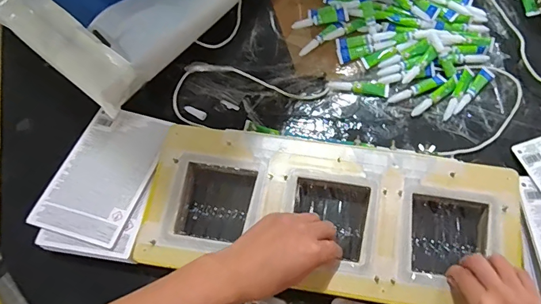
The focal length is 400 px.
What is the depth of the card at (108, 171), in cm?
50.2
